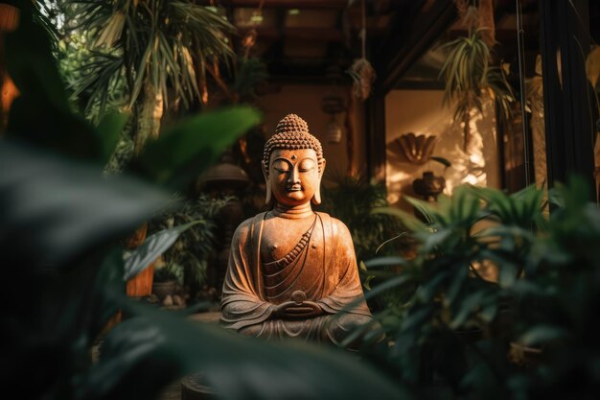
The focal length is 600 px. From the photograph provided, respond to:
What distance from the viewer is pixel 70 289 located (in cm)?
78

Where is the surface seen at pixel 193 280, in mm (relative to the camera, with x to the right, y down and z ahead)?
(-997, 751, 5566)

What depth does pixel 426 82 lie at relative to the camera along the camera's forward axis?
6.05 meters

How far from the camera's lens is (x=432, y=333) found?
929 millimetres

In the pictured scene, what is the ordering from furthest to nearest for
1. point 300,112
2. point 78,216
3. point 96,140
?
point 300,112 → point 96,140 → point 78,216

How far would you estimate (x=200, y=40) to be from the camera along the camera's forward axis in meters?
4.38

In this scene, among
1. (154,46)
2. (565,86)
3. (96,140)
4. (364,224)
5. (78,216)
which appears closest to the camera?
(78,216)

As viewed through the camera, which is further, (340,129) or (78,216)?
(340,129)

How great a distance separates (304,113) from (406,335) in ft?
18.3

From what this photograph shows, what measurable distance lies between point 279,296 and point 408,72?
410 centimetres

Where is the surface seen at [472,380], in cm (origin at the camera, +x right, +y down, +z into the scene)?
(25, 27, 88)

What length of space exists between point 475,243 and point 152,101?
140 inches

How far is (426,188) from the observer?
227 inches

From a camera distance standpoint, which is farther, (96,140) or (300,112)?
(300,112)

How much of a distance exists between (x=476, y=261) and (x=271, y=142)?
1.62 meters

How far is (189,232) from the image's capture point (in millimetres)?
5352

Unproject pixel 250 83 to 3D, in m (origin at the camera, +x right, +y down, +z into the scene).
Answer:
(-0.46, -1.08, 5.55)

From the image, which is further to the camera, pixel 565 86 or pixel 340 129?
pixel 340 129

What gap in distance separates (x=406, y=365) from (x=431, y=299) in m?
0.11

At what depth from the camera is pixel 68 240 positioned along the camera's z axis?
0.55m

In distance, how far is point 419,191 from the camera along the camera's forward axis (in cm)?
587

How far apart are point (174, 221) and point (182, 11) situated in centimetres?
193

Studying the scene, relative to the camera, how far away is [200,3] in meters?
4.87
